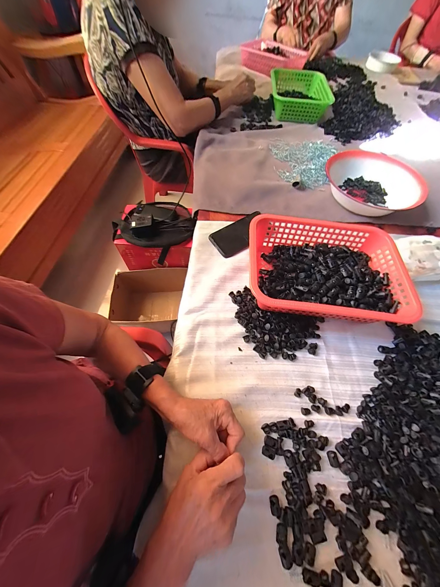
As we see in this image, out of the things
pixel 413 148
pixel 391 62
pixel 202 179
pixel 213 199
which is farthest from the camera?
pixel 391 62

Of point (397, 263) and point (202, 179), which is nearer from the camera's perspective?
point (397, 263)

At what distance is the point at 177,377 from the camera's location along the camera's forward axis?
1.219 feet

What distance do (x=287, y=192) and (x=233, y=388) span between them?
0.539m

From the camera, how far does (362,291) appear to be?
40.2 centimetres

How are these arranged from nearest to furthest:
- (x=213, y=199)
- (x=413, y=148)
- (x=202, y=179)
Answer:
(x=213, y=199) < (x=202, y=179) < (x=413, y=148)

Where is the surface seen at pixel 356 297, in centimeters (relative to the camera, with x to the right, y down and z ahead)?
(25.3, 0.7, 39.5)

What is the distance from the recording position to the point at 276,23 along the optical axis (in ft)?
3.770

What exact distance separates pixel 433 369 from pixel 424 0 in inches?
79.14

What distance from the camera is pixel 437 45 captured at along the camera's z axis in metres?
1.157

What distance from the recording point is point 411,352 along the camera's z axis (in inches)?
15.23

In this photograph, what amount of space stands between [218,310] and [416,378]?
1.183ft

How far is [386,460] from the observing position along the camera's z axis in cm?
31.2

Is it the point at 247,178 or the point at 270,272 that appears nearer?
the point at 270,272

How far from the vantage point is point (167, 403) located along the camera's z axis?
0.981 feet

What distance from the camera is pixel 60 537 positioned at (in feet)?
0.644

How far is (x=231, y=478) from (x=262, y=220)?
42.8 centimetres

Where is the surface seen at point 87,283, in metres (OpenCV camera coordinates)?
(-0.627, -0.046, 1.009)

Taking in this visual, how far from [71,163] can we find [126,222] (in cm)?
40.0

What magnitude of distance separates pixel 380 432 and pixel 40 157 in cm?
136.7

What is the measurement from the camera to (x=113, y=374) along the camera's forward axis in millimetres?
347

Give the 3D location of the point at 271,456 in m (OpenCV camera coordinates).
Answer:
(0.078, 0.245, 0.322)

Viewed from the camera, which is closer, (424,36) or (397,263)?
(397,263)
